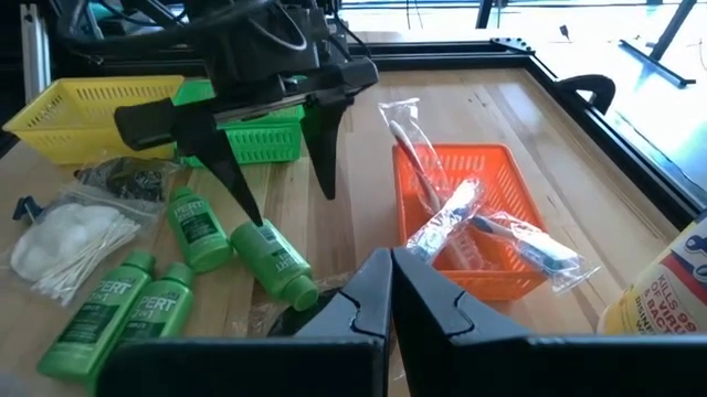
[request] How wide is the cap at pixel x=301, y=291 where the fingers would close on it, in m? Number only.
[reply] 0.024
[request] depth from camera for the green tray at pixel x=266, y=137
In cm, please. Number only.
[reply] 37.8
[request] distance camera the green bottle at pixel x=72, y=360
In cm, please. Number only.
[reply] 22.7
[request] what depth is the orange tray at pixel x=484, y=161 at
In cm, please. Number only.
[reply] 35.1
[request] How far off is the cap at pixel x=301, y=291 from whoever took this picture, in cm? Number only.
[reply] 26.4
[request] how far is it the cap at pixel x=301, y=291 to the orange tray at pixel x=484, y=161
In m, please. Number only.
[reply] 0.215
